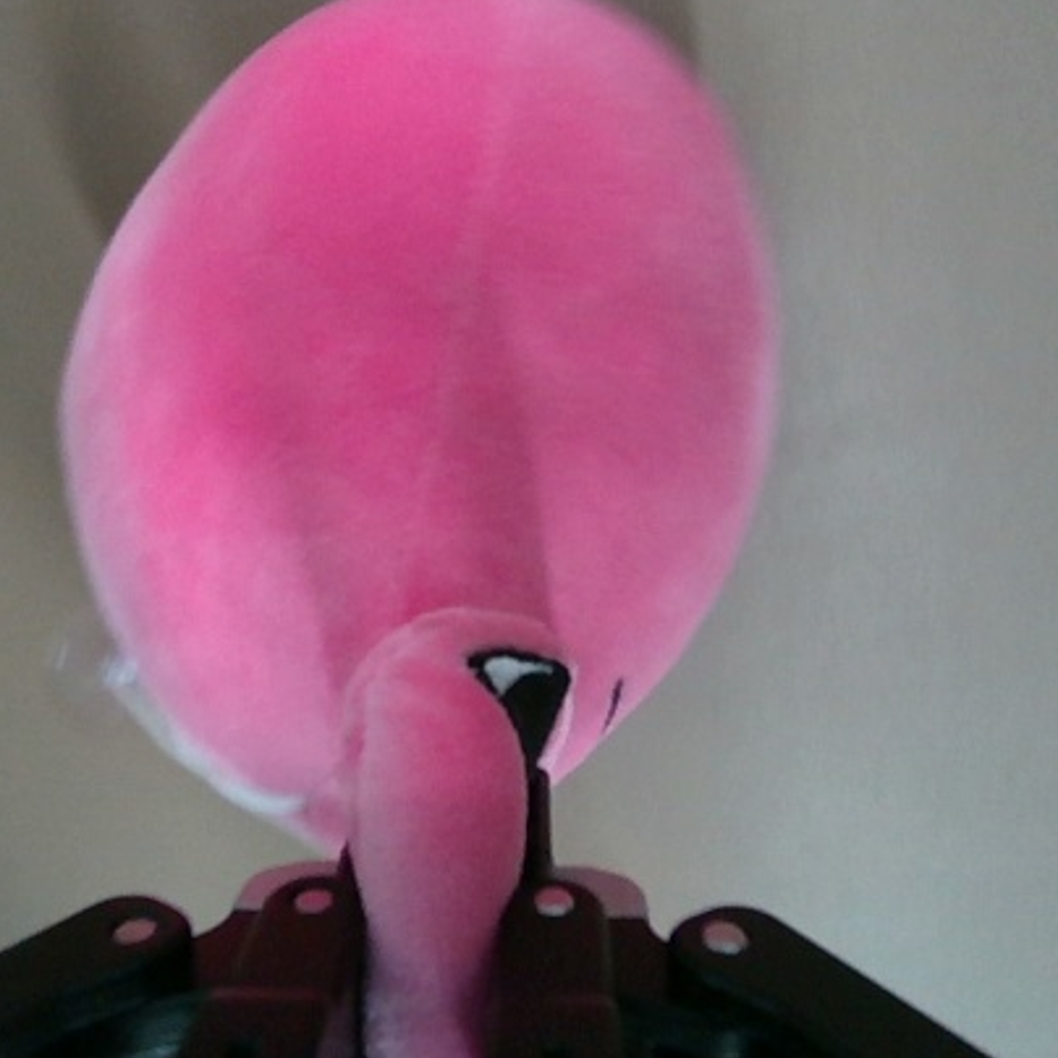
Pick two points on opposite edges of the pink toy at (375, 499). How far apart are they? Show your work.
Real size ~ 15.8 cm
Edges: (234, 797), (609, 7)
Apparent size = sqrt((609 - 234)**2 + (797 - 7)**2) = 874 px
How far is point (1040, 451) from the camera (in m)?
0.266
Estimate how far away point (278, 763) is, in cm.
15.3
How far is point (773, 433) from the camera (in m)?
0.271
